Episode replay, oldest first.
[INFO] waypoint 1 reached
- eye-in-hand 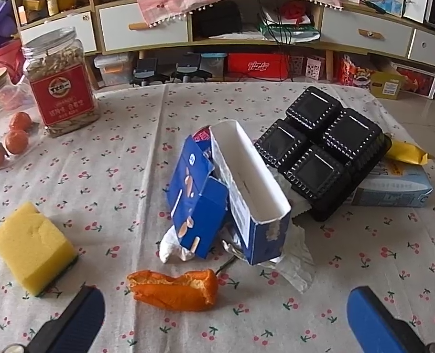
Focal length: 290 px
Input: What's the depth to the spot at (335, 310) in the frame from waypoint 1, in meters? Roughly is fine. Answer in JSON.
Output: {"estimate_m": 0.21}
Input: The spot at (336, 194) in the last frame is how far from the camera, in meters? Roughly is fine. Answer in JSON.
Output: {"estimate_m": 0.26}
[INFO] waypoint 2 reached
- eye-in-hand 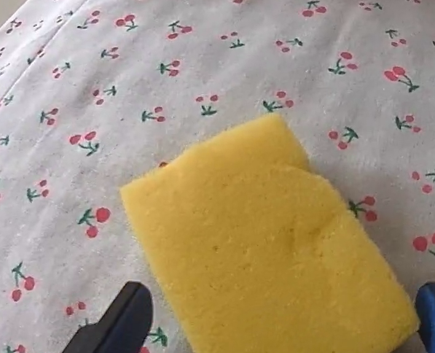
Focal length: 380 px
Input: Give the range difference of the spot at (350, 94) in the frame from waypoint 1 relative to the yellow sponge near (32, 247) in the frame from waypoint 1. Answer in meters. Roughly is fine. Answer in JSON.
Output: {"estimate_m": 0.27}
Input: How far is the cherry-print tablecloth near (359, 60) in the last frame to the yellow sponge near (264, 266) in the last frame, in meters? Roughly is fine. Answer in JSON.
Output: {"estimate_m": 0.12}
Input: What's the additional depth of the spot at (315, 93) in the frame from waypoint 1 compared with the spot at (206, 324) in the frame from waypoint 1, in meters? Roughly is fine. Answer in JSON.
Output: {"estimate_m": 0.09}
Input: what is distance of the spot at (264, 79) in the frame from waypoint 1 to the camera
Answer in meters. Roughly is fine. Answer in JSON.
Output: {"estimate_m": 1.30}
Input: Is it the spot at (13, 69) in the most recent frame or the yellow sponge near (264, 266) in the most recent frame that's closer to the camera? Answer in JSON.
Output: {"estimate": "yellow sponge near (264, 266) in the most recent frame"}
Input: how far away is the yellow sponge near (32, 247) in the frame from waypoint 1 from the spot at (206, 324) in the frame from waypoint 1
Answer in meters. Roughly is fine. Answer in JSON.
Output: {"estimate_m": 0.16}
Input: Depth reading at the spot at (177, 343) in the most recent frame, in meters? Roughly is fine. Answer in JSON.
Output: {"estimate_m": 0.12}
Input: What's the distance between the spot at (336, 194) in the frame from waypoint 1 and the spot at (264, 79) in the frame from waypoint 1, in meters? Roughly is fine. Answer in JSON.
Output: {"estimate_m": 1.14}
